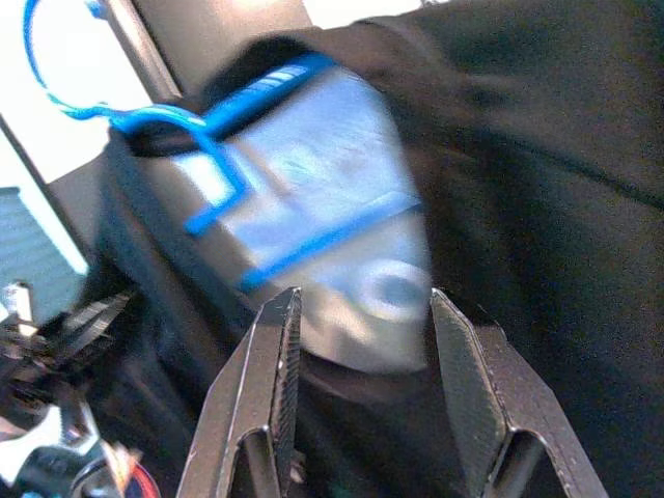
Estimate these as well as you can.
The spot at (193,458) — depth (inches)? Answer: 2.5 in
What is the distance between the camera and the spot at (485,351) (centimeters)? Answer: 8.0 cm
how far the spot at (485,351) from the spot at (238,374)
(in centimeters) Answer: 4.7 cm
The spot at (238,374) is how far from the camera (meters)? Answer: 0.076 m
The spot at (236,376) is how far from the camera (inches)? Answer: 3.0 in
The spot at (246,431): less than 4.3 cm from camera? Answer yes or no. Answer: No
